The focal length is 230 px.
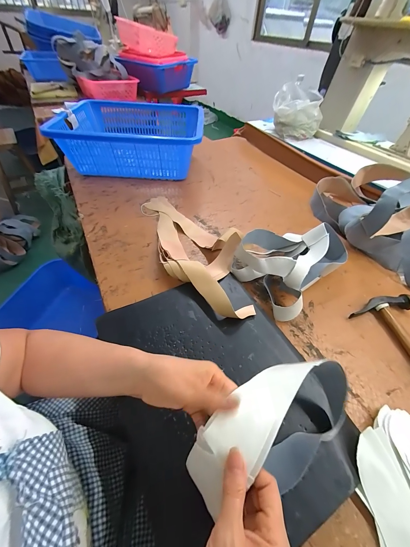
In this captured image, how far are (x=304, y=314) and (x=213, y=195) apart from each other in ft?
1.687

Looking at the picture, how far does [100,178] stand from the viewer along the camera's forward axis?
826mm

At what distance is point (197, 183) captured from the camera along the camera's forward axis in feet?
2.761

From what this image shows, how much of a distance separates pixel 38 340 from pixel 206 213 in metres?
0.551

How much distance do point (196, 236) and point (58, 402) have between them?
480 mm

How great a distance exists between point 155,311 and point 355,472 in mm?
395

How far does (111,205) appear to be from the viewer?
0.728 meters

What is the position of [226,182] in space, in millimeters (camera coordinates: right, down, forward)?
(85, -356, 882)

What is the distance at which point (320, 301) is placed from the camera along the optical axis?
527 millimetres

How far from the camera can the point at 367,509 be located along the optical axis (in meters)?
0.301

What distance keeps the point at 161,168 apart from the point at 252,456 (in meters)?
0.831

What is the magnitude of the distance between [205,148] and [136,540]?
1213mm

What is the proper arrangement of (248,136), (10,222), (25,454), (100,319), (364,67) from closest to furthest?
(25,454)
(100,319)
(364,67)
(248,136)
(10,222)

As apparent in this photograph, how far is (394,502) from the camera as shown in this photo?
0.950ft

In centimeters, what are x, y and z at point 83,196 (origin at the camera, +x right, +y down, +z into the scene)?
(-39.7, -25.0, 73.5)

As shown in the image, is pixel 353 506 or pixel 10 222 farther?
pixel 10 222

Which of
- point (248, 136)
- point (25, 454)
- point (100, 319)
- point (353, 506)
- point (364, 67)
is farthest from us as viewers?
point (248, 136)

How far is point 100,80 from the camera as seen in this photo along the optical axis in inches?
50.96

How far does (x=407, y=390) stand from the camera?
403mm

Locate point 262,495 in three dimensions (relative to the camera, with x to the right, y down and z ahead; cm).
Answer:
(5.4, 20.8, 21.1)

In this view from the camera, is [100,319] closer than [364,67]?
Yes

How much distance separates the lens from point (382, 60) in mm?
832

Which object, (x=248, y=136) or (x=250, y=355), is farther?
(x=248, y=136)
